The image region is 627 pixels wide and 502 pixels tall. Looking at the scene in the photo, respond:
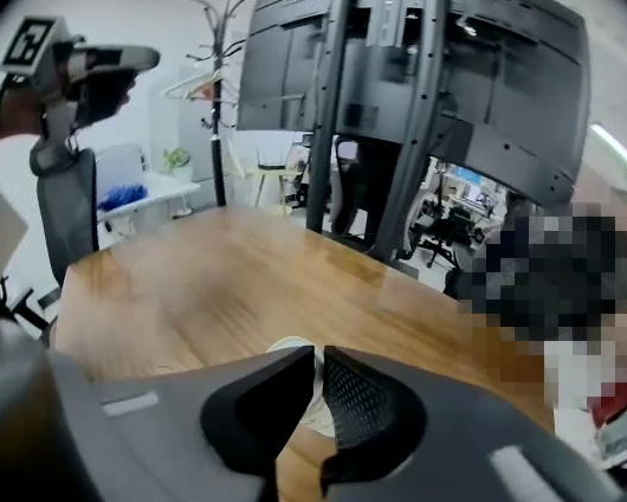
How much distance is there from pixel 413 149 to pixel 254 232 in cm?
40.0

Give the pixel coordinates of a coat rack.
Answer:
[219, 73]

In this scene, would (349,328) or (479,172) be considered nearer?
(349,328)

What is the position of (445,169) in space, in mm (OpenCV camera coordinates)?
(1413, -908, 1588)

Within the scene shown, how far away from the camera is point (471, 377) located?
0.549ft

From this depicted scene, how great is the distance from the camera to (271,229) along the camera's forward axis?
0.478 meters

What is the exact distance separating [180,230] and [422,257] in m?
2.296

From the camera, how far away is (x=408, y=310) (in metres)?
0.275

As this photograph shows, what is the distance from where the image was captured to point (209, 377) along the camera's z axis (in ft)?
0.198

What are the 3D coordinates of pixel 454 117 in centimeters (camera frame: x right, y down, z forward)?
(31.5, -31.2, 29.0)

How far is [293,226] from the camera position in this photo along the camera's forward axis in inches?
19.70

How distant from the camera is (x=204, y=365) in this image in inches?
6.71

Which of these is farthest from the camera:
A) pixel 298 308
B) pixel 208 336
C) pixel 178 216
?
pixel 178 216

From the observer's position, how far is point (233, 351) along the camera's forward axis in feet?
0.634

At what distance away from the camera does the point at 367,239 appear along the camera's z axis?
3.096 feet

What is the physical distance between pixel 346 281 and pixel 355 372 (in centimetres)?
25.7

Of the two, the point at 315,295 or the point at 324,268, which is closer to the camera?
the point at 315,295

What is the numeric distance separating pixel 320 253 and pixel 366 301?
6.09 inches
